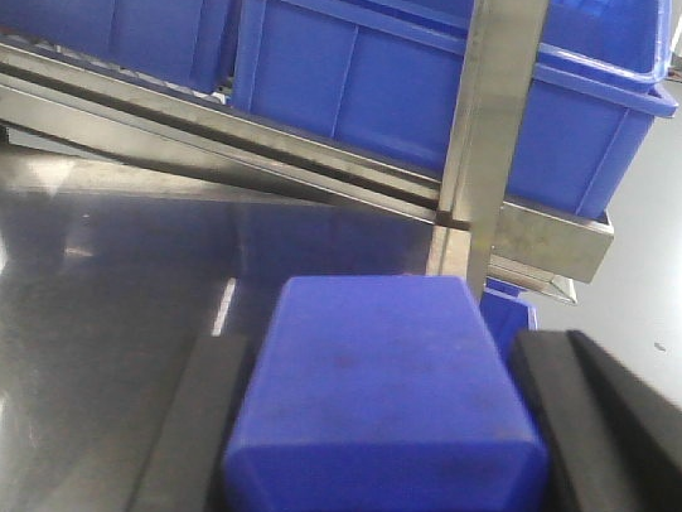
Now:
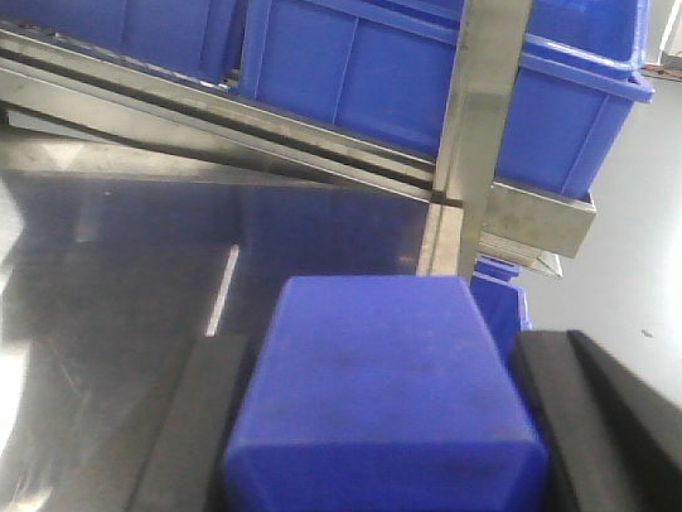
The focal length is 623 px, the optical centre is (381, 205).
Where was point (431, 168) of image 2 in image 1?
[437, 186]
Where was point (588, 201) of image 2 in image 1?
[605, 222]
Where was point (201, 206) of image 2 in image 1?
[187, 229]
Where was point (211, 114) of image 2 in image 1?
[202, 127]
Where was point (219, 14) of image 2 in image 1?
[212, 20]
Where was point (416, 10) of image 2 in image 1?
[421, 17]
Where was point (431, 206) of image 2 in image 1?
[436, 228]
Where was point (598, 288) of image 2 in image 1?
[608, 298]
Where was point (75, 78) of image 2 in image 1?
[57, 89]
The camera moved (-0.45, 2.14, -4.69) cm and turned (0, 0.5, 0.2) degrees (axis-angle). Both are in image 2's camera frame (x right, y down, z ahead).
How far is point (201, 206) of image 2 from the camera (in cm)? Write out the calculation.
Match in image 1: (187, 229)
Lens distortion: small
With the camera's turn undone = (187, 229) rotated by (0, -0.5, -0.2) degrees = (181, 230)
Shift in y = 230 - 206 = 24 px
Pixels from centre = 230 - 205 = 25 px
Depth = (focal length * move down - pixels from centre * move ahead) / shift = (623 * 2.14 - 25 * (-4.69)) / 24 = (1333.22 - (-117.25)) / 24 = 1450.47 / 24 = 60.4 cm
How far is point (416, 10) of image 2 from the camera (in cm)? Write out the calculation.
Match in image 1: (421, 17)
Lens distortion: small
With the camera's turn undone = (421, 17) rotated by (0, -0.5, -0.2) degrees = (415, 17)
Shift in y = 17 - 10 = 7 px, too small to triangulate
Depth ≈ 67.5 cm
